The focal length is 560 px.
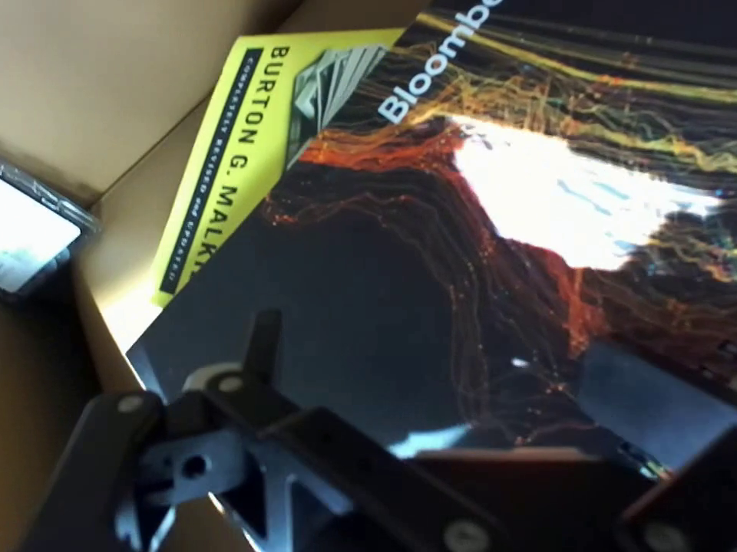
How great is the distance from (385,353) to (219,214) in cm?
10.7

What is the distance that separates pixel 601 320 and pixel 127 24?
306 mm

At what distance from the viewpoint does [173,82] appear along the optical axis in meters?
0.36

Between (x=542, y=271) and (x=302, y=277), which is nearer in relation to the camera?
(x=542, y=271)

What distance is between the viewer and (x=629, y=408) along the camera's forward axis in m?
0.14

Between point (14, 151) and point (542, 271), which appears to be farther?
point (14, 151)

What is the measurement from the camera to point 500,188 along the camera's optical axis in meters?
0.18

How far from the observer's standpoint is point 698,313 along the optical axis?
5.87 inches

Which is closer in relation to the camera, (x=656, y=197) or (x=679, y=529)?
(x=679, y=529)

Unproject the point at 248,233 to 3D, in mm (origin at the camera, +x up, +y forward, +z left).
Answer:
(17, 217, 47)

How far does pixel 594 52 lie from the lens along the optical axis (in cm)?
18.4

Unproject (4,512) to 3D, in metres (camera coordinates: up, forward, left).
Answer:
(-0.109, 0.248, 0.167)

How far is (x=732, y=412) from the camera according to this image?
0.371 feet

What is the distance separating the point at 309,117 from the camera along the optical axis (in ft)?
0.78

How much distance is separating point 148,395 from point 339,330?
8.7cm

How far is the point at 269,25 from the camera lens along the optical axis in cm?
36.8
